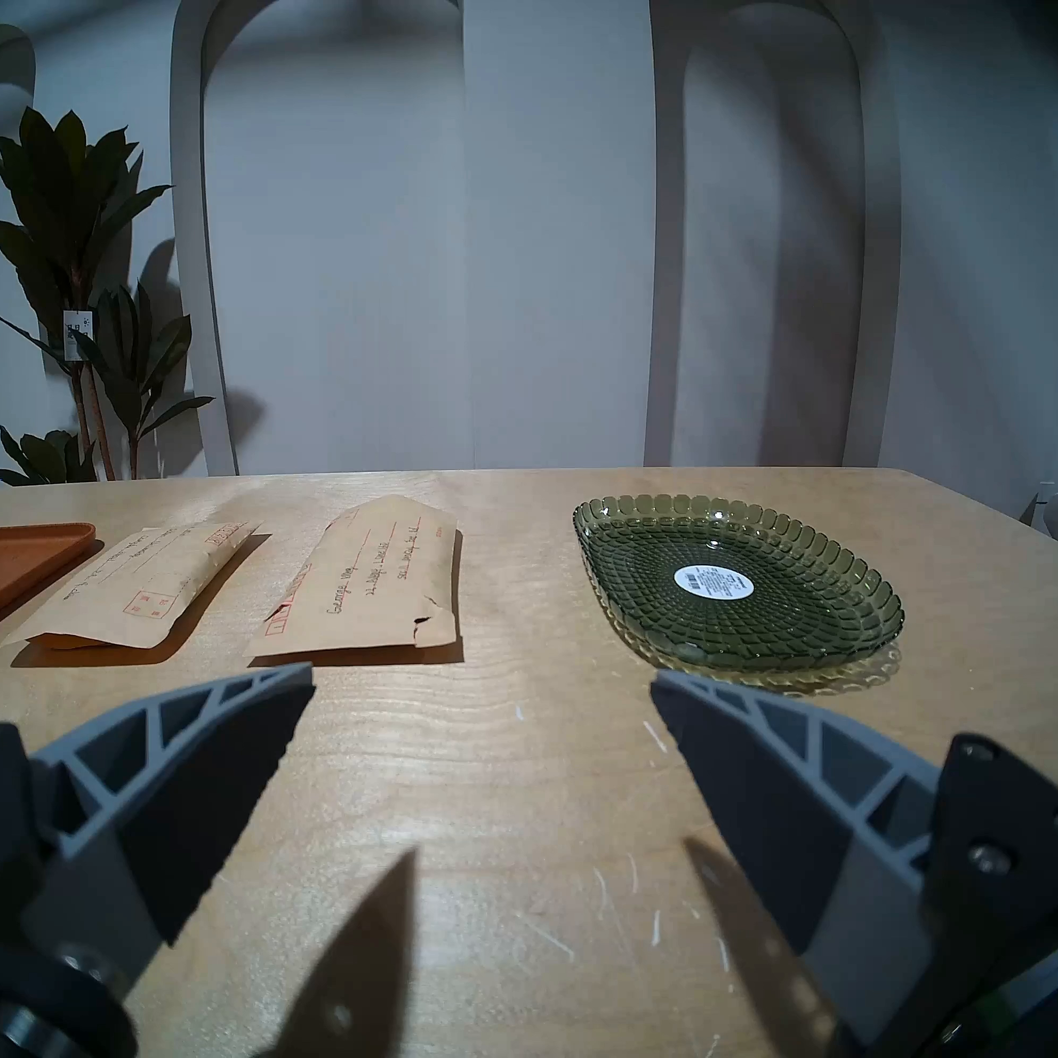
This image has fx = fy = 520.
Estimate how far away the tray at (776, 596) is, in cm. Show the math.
Real size ~ 15.5 cm
Opposite edges: (591, 581), (892, 589)
Size in pixels = sqrt((892 - 591)**2 + (589 - 581)**2) = 301 px
Distance from the camera = focal length * real size / size in pixels = 520 * 15.5 / 301 = 26.8 cm
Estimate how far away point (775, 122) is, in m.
1.425
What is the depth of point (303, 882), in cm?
13.4
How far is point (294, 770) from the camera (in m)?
0.175
